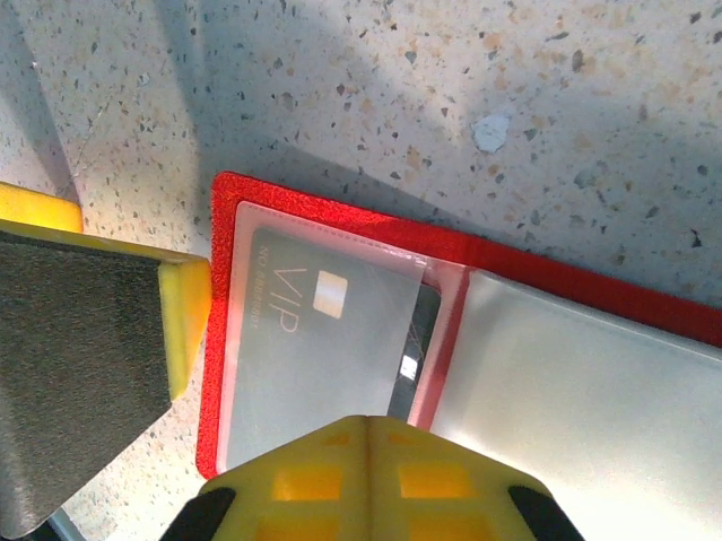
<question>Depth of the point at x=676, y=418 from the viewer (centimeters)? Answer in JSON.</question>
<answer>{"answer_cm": 8.0}</answer>
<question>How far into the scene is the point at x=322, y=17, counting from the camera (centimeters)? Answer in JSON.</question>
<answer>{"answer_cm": 11.0}</answer>
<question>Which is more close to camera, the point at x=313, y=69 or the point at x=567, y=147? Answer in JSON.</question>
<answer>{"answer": "point at x=567, y=147"}</answer>
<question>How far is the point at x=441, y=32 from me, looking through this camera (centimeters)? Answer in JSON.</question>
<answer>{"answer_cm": 9.6}</answer>
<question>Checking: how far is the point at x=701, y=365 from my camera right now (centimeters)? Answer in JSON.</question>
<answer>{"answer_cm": 7.7}</answer>
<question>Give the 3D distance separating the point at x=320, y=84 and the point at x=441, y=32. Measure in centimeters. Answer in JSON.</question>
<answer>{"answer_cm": 3.3}</answer>
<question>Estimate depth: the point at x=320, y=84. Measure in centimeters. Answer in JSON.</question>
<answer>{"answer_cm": 11.4}</answer>
